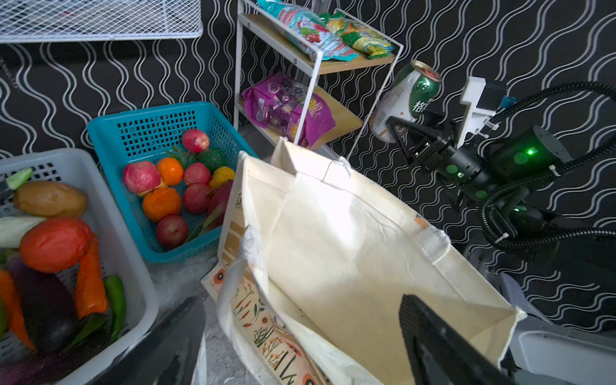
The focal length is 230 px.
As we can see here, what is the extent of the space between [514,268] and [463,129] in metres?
0.503

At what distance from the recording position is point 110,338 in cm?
33.4

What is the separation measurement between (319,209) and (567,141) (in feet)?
1.687

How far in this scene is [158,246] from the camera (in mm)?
429

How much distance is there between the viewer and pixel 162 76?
19.55 inches

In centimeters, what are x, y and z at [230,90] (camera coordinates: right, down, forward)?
(-22.7, -27.9, 65.1)

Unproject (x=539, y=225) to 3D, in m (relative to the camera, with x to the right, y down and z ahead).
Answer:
(0.309, 0.040, 0.315)

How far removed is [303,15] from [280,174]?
0.273 m

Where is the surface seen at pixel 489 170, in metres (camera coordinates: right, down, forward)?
(0.277, -0.032, 0.353)

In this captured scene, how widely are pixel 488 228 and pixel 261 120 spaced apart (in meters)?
0.441

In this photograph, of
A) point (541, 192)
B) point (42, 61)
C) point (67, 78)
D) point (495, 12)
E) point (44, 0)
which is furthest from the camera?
point (541, 192)

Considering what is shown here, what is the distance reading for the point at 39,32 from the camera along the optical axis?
242mm

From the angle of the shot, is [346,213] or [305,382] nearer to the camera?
[346,213]

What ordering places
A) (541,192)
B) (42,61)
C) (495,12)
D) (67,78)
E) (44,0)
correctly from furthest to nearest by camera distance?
(541,192) > (495,12) > (67,78) > (42,61) > (44,0)

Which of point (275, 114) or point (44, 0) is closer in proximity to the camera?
point (44, 0)

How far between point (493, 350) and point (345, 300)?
0.216 meters

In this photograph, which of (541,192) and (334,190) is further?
(541,192)

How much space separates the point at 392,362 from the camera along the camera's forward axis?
0.380m

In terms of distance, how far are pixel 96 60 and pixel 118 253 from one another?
13.03 inches

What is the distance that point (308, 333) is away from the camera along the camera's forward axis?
0.660ft

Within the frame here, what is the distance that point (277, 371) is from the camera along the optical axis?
15.26 inches

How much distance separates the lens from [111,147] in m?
0.472

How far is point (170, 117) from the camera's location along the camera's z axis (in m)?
0.543
